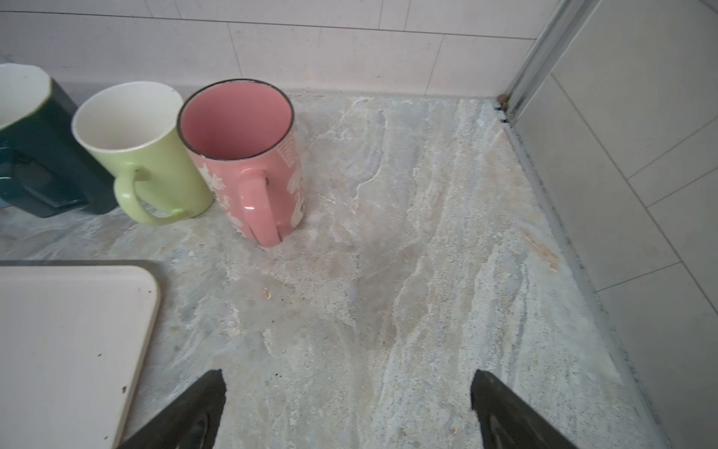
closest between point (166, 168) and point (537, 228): Point (166, 168)
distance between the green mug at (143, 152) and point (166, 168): 21 mm
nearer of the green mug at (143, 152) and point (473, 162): The green mug at (143, 152)
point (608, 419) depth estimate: 222 mm
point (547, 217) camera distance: 316 mm
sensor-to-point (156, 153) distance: 200 mm
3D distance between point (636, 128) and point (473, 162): 163 mm
